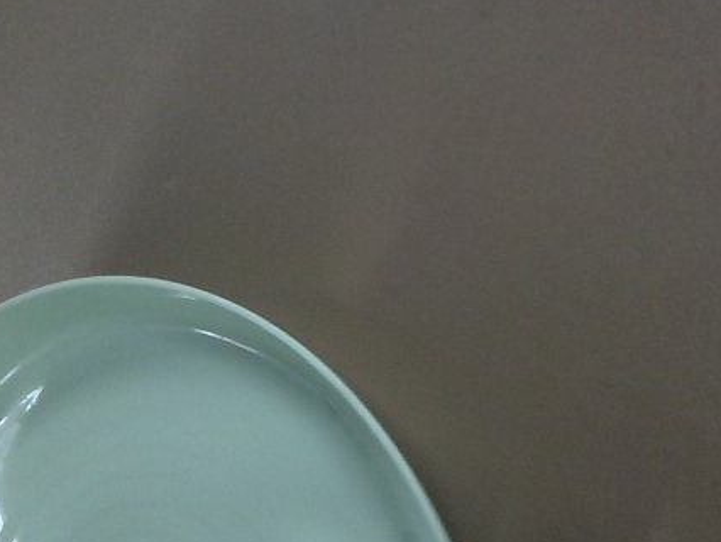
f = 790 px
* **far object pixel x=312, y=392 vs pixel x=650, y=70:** pixel x=312, y=392
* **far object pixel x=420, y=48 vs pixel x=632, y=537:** pixel x=420, y=48
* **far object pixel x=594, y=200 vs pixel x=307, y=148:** pixel x=307, y=148
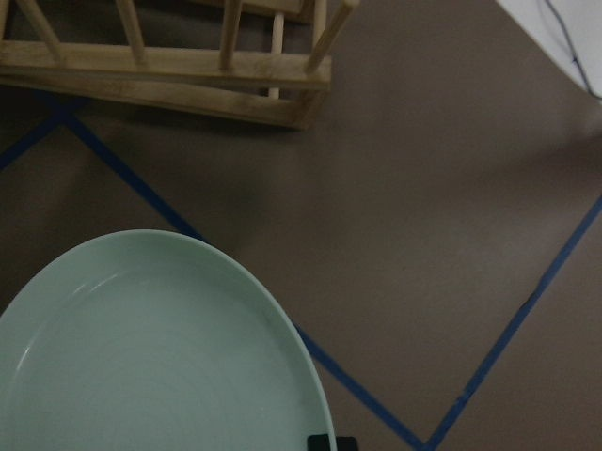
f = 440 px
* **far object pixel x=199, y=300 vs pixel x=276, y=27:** pixel x=276, y=27
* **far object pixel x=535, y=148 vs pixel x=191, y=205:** pixel x=535, y=148
